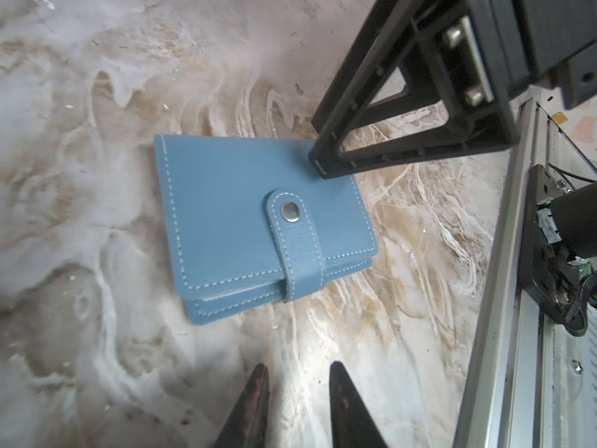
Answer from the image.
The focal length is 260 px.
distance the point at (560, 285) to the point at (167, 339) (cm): 31
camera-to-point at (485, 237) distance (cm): 23
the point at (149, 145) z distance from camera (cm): 13
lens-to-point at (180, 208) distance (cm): 10
